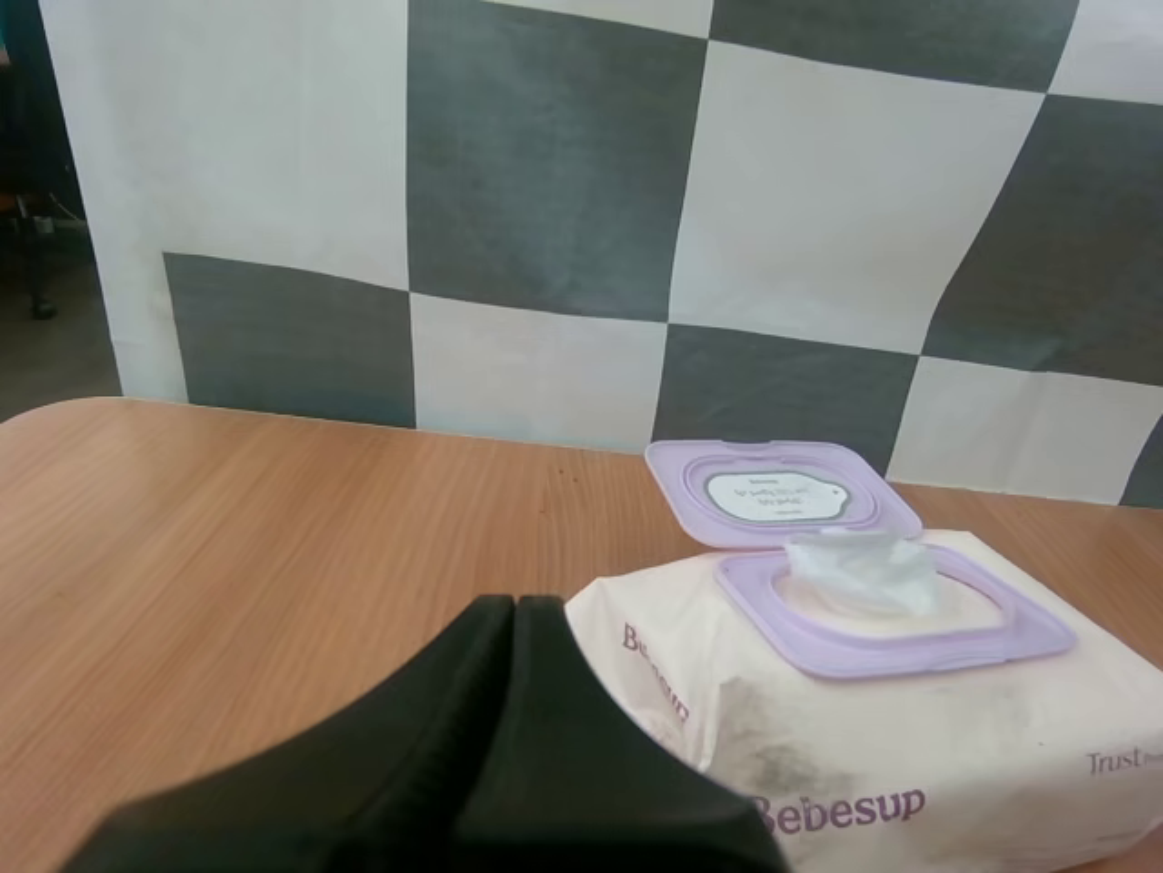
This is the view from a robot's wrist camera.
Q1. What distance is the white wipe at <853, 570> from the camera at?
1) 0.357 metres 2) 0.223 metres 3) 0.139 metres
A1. 2)

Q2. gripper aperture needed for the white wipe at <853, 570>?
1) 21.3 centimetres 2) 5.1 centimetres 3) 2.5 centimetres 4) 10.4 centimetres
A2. 3)

